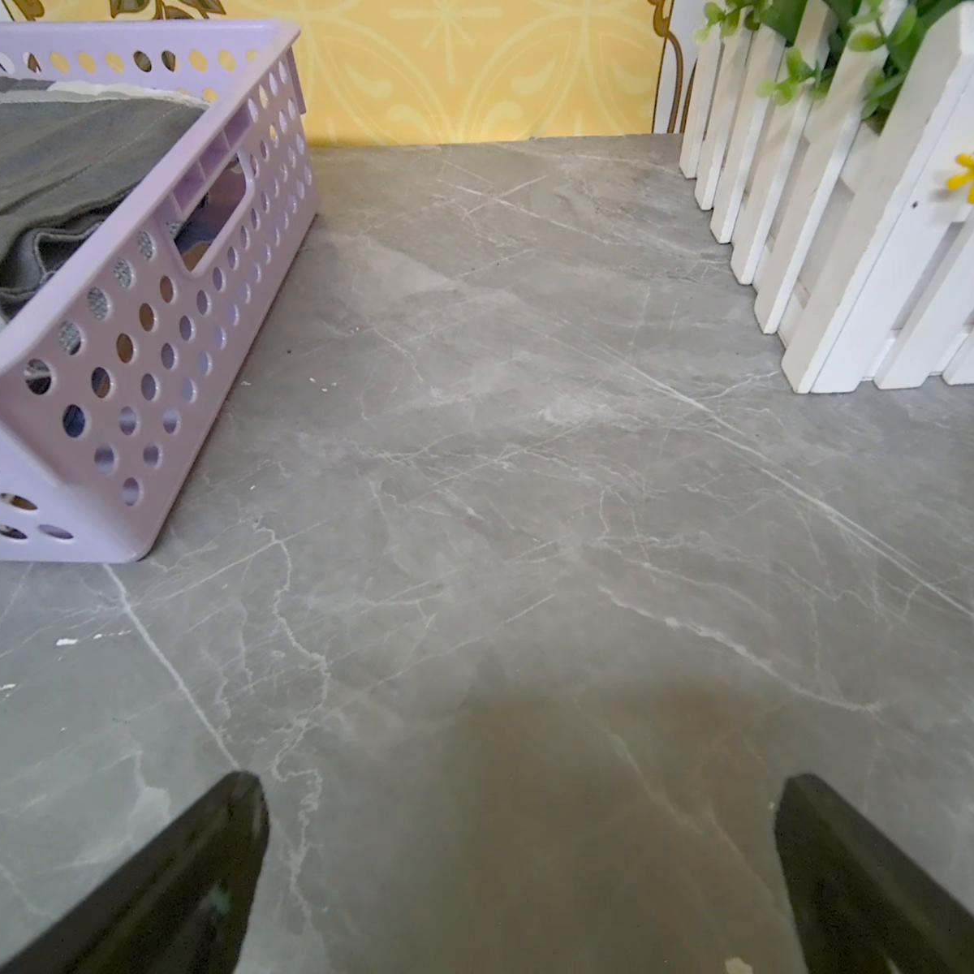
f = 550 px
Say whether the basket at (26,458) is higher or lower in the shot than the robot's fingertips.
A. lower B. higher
B. higher
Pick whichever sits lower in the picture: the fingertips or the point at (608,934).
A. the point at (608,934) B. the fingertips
A. the point at (608,934)
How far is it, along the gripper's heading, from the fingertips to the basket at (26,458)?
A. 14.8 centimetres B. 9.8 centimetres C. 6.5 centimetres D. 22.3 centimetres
C. 6.5 centimetres
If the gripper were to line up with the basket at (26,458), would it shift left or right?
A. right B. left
B. left
